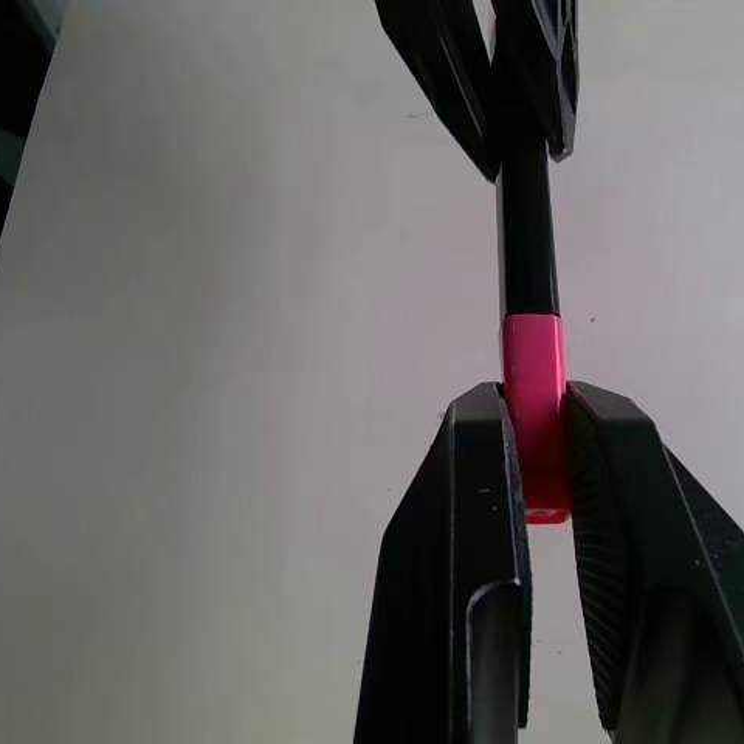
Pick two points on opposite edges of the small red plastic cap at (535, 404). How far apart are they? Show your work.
Actual size ≈ 3.4 cm
Opposite edges: (532, 314), (539, 523)
Size in the image = √((539 - 532)² + (523 - 314)²) = 209 px
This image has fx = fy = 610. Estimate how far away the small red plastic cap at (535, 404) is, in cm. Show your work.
Depth = focal length × actual size / size in the image = 610 × 3.4 / 209 = 9.9 cm
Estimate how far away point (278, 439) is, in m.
0.175
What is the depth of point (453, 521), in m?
0.065
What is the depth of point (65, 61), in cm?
24.9
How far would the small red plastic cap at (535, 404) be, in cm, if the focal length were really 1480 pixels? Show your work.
Depth = focal length × actual size / size in the image = 1480 × 3.4 / 209 = 24.1 cm
